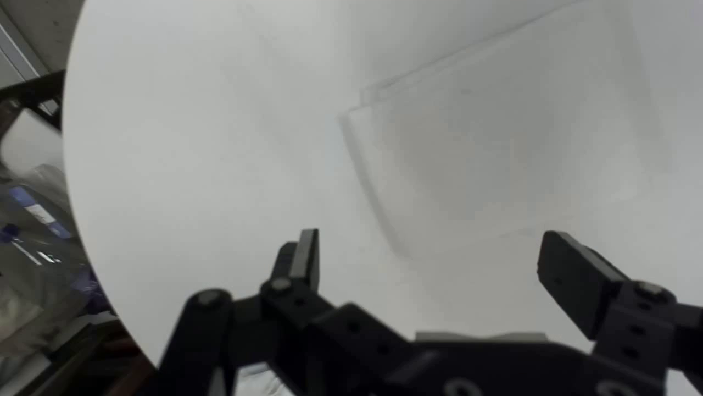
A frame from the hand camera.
less depth (the spot at pixel (59, 76) vs the spot at pixel (355, 33)) - the spot at pixel (355, 33)
lens-to-spot at pixel (409, 311) distance - 43.2 centimeters
camera-to-spot at pixel (94, 249) distance - 53.2 centimeters
